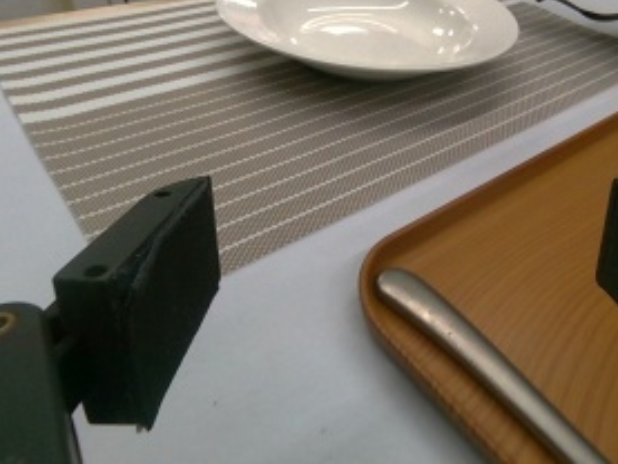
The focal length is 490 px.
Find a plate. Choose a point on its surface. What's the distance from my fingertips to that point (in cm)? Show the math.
Where the fingertips would meet: pixel (402, 205), depth ≈ 11.2 cm
Plate: pixel (378, 21), depth ≈ 39.5 cm
Ahead = object depth − fingertip depth = 39.5 − 11.2 = 28.3 cm
Right of the fingertips ≈ 0.6 cm
Down from the fingertips ≈ -14.5 cm
Distance = √(ahead² + right² + down²) = √(28.3² + 0.6² + (-14.5)²) = 31.8 cm
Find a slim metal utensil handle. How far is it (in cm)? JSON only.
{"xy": [407, 291], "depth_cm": 18.2}
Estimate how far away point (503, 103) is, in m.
0.324
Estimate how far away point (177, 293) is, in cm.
8.0
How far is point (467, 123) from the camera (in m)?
0.300
